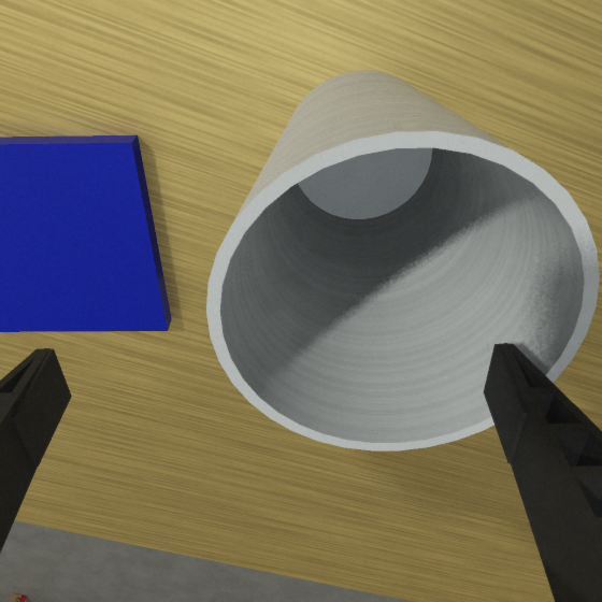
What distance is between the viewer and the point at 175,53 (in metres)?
0.19

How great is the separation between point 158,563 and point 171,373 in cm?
167.2

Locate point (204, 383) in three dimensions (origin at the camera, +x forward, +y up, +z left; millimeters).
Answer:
(281, -42, 49)

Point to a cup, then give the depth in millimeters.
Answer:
(395, 270), 195 millimeters

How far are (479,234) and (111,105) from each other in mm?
139

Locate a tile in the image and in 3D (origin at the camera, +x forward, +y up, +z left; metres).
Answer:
(77,237), at (0.225, 0.026, 0.090)

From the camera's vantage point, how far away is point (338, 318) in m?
0.18

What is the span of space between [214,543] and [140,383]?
0.14m

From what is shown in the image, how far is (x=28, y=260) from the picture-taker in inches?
9.11

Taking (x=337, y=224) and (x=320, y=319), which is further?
(x=337, y=224)

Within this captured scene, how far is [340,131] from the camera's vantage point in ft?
0.36

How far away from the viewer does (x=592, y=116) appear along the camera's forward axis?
0.669ft

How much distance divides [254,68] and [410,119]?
4.17 inches

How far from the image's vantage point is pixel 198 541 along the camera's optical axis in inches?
14.12

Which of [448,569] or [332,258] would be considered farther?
[448,569]

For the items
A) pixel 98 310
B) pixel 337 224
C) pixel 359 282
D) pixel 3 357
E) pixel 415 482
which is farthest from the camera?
pixel 415 482

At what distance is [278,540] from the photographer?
14.04 inches

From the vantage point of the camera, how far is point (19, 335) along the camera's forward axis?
0.870 ft

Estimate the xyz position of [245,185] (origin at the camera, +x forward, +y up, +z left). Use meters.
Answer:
(0.221, 0.046, 0.022)
